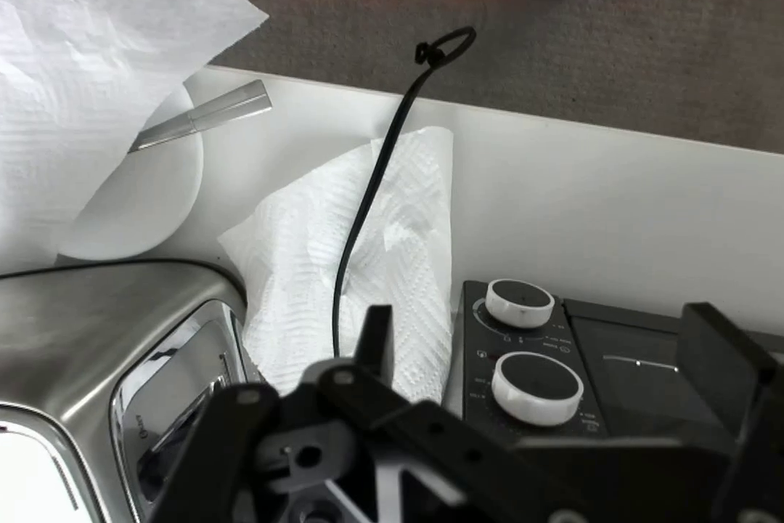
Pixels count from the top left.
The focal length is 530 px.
<question>between the plate @ 137,209 and the knob @ 537,387 which is further from camera</question>
<answer>the plate</answer>
<question>How much is the width of the knob @ 537,387?</question>
<answer>about 0.039 m</answer>
<question>For the log: distance between the plate @ 137,209 and the knob @ 537,387?</question>
<answer>about 0.310 m</answer>
